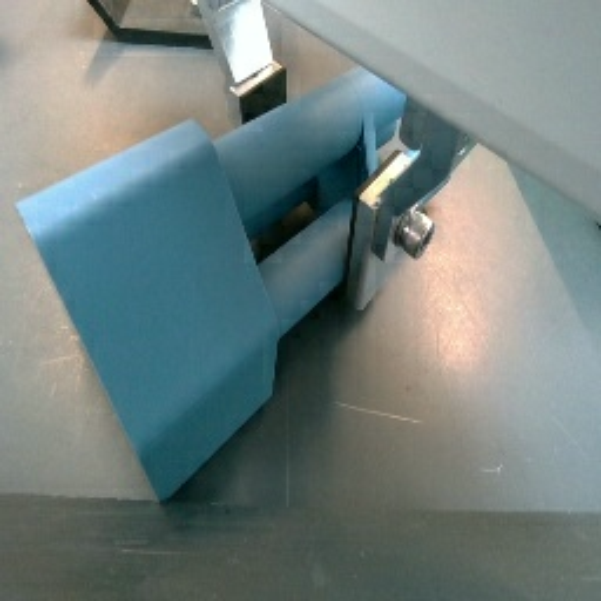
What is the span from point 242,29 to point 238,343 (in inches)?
3.82

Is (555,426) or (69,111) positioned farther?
(69,111)

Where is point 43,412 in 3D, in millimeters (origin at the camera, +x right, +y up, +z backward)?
(-79, -27, -115)

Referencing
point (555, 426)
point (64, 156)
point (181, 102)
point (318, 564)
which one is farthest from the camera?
point (181, 102)

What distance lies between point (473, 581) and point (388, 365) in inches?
2.37

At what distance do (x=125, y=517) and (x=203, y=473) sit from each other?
0.93 inches

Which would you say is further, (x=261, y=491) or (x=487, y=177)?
(x=487, y=177)

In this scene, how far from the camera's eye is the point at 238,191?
0.114 metres

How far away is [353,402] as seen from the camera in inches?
4.89

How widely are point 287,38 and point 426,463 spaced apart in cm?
21.7

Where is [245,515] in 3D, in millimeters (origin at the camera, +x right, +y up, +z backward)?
(-13, -44, -100)

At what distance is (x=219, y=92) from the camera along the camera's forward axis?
206 millimetres

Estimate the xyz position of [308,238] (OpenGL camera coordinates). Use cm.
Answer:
(0.6, 1.8, -13.9)

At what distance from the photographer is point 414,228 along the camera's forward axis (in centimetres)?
12.2

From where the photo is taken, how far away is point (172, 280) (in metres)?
0.093

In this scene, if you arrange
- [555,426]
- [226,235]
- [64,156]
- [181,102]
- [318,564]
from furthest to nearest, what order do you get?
1. [181,102]
2. [64,156]
3. [555,426]
4. [226,235]
5. [318,564]

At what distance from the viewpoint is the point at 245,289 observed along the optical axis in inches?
4.11

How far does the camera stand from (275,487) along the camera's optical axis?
10.9cm

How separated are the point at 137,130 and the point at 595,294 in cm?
22.0

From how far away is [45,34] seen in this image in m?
0.223

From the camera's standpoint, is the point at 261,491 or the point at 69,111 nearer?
the point at 261,491

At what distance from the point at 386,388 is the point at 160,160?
90 mm

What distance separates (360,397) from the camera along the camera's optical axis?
0.410ft
